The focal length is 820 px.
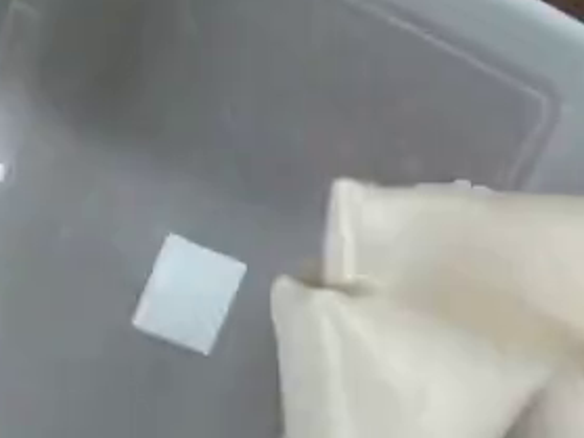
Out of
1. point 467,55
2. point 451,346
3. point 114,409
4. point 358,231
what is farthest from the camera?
point 114,409

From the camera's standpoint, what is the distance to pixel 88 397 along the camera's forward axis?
37.3cm

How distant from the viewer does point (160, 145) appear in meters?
0.351

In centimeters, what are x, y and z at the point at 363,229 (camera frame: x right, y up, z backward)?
(1.3, -0.2, -14.6)

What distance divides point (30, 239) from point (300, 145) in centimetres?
12.0

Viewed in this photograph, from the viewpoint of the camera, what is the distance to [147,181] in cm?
35.3

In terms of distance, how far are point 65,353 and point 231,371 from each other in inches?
2.83

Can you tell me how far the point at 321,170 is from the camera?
13.86 inches

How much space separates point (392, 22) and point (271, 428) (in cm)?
18.8

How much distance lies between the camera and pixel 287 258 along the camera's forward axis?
1.180ft

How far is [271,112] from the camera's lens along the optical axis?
0.347 meters

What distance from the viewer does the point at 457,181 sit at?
35.3 cm

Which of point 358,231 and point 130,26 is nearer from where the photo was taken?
point 358,231

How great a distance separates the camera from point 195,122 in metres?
0.348

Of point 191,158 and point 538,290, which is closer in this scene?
point 538,290

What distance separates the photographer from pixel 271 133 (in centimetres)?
34.9

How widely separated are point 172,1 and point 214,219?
0.088 metres

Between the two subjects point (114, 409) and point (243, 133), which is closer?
point (243, 133)

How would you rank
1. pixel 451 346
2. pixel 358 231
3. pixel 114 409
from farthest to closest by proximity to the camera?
pixel 114 409 → pixel 358 231 → pixel 451 346

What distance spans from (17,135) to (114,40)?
0.180 ft

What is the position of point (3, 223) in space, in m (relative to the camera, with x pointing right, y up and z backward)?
(-0.118, -0.003, -0.357)

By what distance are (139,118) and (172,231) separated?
48 millimetres

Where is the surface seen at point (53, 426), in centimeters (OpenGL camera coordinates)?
(-10.7, -9.4, -37.7)
